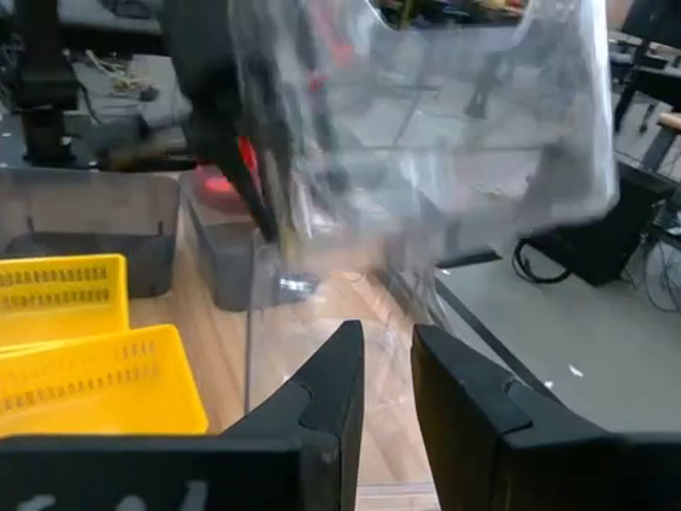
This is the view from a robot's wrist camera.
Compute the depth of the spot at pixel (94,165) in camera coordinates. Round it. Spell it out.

sixty-six centimetres

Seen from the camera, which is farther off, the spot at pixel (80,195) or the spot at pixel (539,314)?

the spot at pixel (539,314)

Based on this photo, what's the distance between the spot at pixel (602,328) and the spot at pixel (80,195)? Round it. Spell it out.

two hundred thirteen centimetres

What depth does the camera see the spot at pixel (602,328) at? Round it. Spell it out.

two hundred two centimetres

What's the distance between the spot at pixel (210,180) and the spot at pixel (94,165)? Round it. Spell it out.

nineteen centimetres

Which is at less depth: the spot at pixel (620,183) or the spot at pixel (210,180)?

the spot at pixel (210,180)

